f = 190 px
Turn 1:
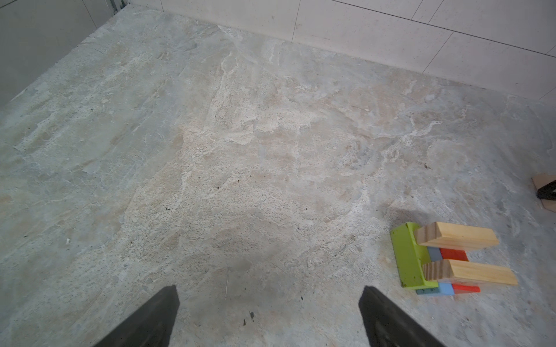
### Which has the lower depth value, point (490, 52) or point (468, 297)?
point (468, 297)

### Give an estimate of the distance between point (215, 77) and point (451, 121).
about 17.8 inches

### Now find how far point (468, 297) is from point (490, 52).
about 20.8 inches

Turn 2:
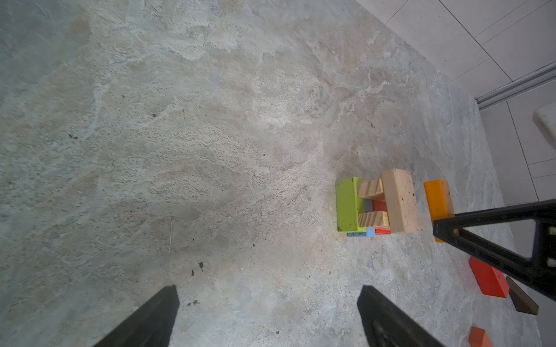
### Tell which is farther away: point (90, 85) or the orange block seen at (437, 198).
the orange block seen at (437, 198)

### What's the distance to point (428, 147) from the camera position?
about 15.6 inches

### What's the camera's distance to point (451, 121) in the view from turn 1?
about 14.8 inches

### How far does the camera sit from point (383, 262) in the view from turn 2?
about 10.5 inches

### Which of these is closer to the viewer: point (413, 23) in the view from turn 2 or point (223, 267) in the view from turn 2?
point (223, 267) in the view from turn 2

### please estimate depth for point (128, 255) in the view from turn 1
about 7.4 inches

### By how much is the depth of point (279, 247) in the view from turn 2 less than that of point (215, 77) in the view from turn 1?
5.4 inches

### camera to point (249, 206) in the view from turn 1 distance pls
about 9.1 inches

